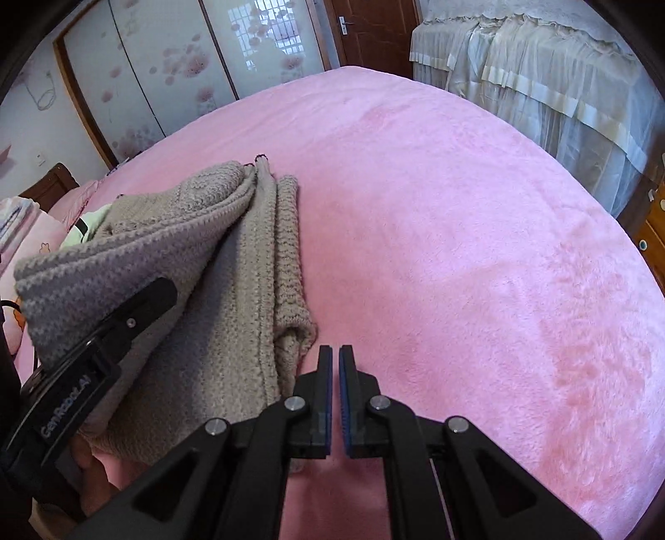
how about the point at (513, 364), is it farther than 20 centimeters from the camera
no
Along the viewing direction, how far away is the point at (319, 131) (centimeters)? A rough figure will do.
about 37 centimeters
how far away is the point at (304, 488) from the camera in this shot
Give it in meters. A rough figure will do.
about 0.11 meters
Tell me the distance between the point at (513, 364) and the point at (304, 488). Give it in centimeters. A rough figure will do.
about 14 centimeters
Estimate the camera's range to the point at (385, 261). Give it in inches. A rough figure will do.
about 7 inches
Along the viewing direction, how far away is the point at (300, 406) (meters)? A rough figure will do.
about 0.08 meters
